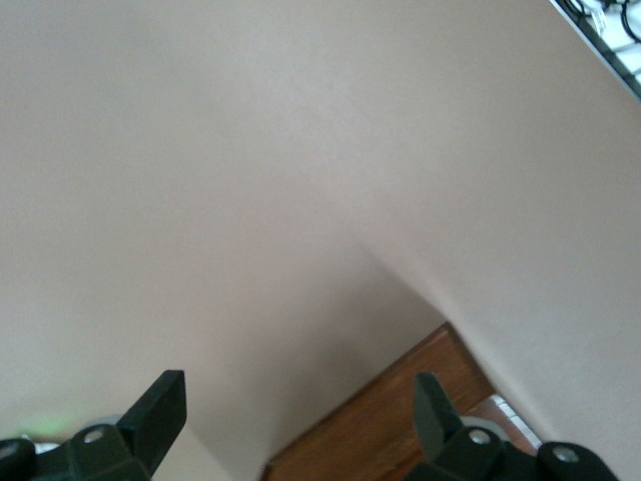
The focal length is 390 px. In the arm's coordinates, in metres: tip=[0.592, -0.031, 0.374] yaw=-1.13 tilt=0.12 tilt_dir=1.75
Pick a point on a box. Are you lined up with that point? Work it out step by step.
Box: pixel (391, 426)
Where the gripper would land: (347, 273)
Error right in the picture ≈ 0.051 m
Error up in the picture ≈ -0.141 m
Picture right, in the arm's axes = (cos(yaw), sin(yaw)) = (cos(-1.13), sin(-1.13)) = (0.427, -0.904)
Picture up, in the arm's axes = (-sin(yaw), cos(yaw)) = (0.904, 0.427)
Move = error right * picture right + error up * picture up = 0.051 * (0.427, -0.904) + (-0.141) * (0.904, 0.427) = (-0.106, -0.106) m
Target = tip + move = (0.592, -0.031) + (-0.106, -0.106) = (0.486, -0.137) m
Distance to move = sqrt((-0.106)^2 + (-0.106)^2) = 0.150 m
Lined up (within 0.02 m)? 0.150 >= 0.02, so no
